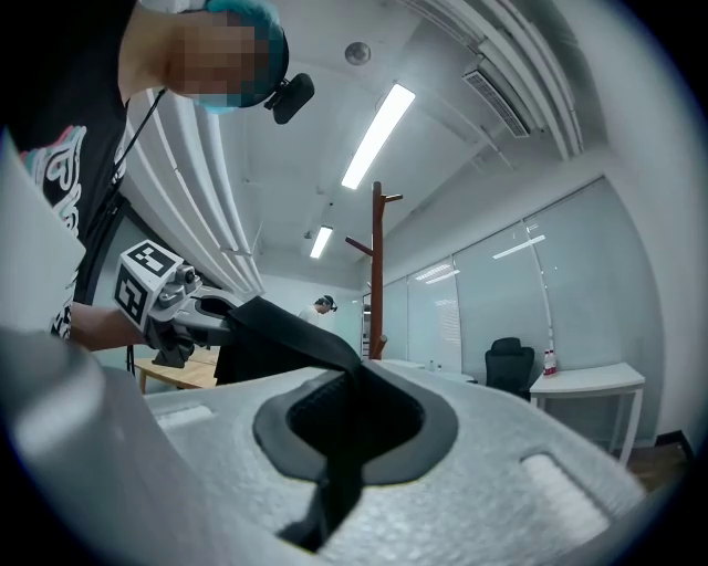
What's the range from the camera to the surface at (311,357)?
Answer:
0.09 metres
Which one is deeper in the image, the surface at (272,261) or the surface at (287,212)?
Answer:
The surface at (272,261)
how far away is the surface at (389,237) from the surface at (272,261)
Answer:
3.12 metres
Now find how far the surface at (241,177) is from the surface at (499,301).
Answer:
3.78 metres
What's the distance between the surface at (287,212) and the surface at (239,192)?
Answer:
1.01 metres
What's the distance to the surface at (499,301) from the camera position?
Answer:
1.60 metres
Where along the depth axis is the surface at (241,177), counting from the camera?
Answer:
1.93 metres
